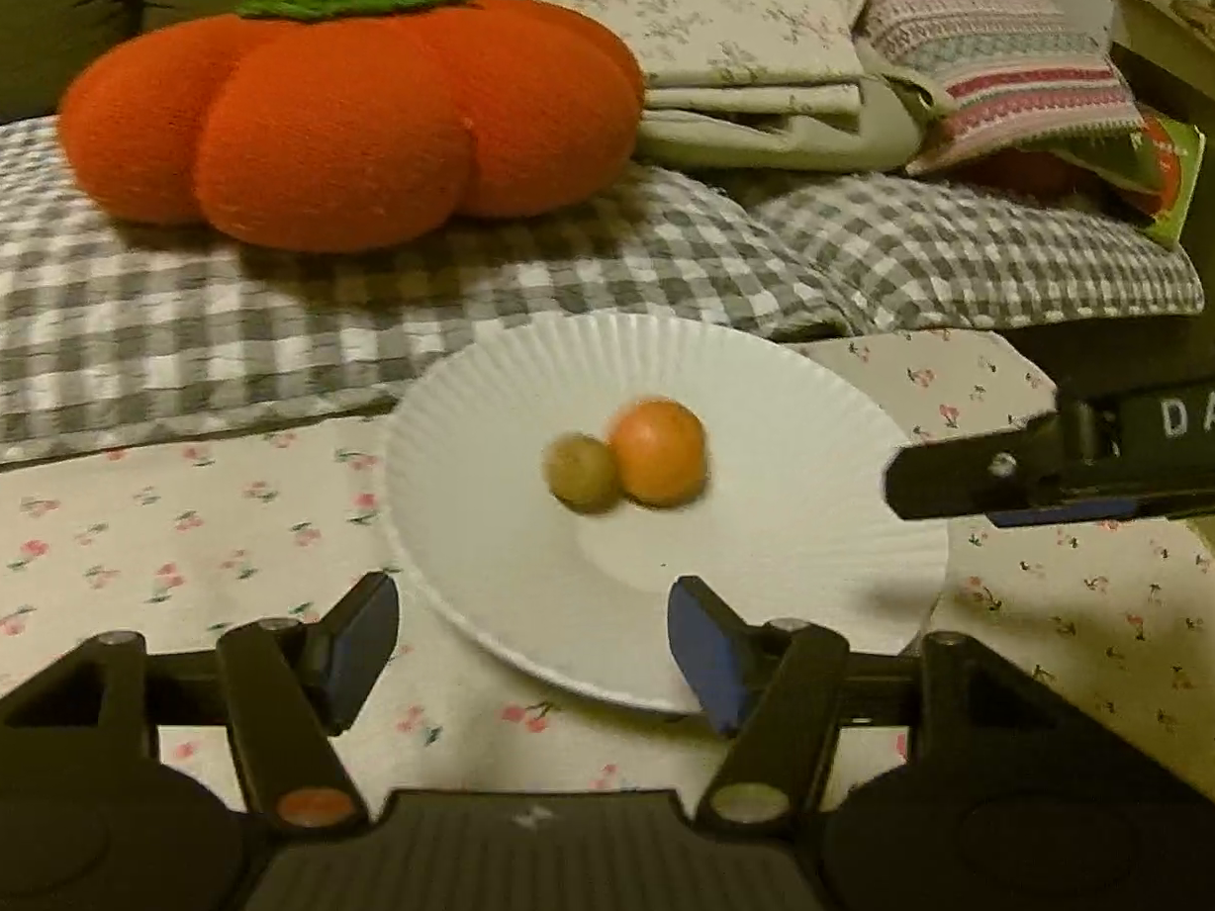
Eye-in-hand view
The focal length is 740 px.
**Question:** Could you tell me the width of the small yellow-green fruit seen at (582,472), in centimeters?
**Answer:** ~2.8 centimeters

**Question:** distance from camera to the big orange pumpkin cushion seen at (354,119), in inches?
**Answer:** ~11.6 inches

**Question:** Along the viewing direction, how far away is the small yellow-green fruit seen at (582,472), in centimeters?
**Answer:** ~28.1 centimeters

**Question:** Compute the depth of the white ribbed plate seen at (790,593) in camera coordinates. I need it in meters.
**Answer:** ~0.249 meters

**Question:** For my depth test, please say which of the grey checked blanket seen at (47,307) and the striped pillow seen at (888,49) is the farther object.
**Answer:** the striped pillow

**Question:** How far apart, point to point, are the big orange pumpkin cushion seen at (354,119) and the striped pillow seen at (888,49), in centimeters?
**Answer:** ~51.0 centimeters

